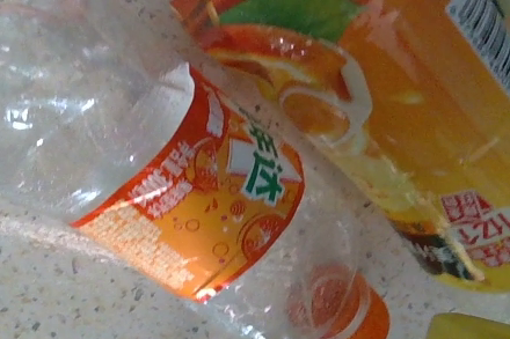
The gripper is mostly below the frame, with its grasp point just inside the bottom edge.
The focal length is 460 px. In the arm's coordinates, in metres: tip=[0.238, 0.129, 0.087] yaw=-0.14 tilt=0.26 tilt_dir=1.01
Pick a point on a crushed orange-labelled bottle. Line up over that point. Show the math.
Crushed orange-labelled bottle: pixel (191, 222)
Going straight down, the gripper lands at: (198, 278)
Offset right in the image: about -0.002 m
Offset up in the image: about 0.017 m
Image right, in the arm's axes = (cos(yaw), sin(yaw)) = (cos(-0.14), sin(-0.14)) = (0.990, -0.140)
Image up, in the arm's axes = (-sin(yaw), cos(yaw)) = (0.140, 0.990)
Move = offset right * image right + offset up * image up = -0.002 * (0.990, -0.140) + 0.017 * (0.140, 0.990) = (0.000, 0.017) m
Goal = tip + move = (0.238, 0.129) + (0.000, 0.017) = (0.238, 0.146) m
Length of the move = sqrt(0.000^2 + 0.017^2) = 0.017 m
Lined up already (within 0.02 m)? 0.017 < 0.02, so yes
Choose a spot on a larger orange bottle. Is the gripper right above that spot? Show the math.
Larger orange bottle: pixel (376, 83)
Going straight down, the gripper lands at: (198, 278)
Offset right in the image: about 0.041 m
Offset up in the image: about 0.049 m
Image right, in the arm's axes = (cos(yaw), sin(yaw)) = (cos(-0.14), sin(-0.14)) = (0.990, -0.140)
Image up, in the arm's axes = (-sin(yaw), cos(yaw)) = (0.140, 0.990)
Move = offset right * image right + offset up * image up = 0.041 * (0.990, -0.140) + 0.049 * (0.140, 0.990) = (0.047, 0.043) m
Goal = tip + move = (0.238, 0.129) + (0.047, 0.043) = (0.285, 0.172) m
Length of the move = sqrt(0.047^2 + 0.043^2) = 0.064 m
Lined up (within 0.02 m)? 0.064 >= 0.02, so no
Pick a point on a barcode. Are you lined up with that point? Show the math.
Barcode: pixel (492, 26)
Going straight down, the gripper lands at: (198, 278)
Offset right in the image: about 0.070 m
Offset up in the image: about 0.062 m
Image right, in the arm's axes = (cos(yaw), sin(yaw)) = (cos(-0.14), sin(-0.14)) = (0.990, -0.140)
Image up, in the arm's axes = (-sin(yaw), cos(yaw)) = (0.140, 0.990)
Move = offset right * image right + offset up * image up = 0.070 * (0.990, -0.140) + 0.062 * (0.140, 0.990) = (0.078, 0.052) m
Goal = tip + move = (0.238, 0.129) + (0.078, 0.052) = (0.316, 0.181) m
Length of the move = sqrt(0.078^2 + 0.052^2) = 0.094 m
Lined up (within 0.02 m)? 0.094 >= 0.02, so no
